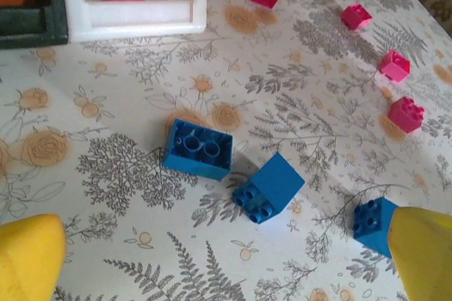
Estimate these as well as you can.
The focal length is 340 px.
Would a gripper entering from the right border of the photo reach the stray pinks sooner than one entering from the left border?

Yes.

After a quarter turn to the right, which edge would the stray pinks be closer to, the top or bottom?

Bottom.

